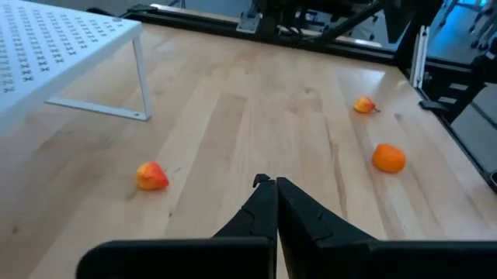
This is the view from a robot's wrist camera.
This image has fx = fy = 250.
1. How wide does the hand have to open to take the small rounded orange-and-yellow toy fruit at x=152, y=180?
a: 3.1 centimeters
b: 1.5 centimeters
a
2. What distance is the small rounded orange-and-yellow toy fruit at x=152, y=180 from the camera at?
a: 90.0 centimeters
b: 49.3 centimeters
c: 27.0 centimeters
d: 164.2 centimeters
c
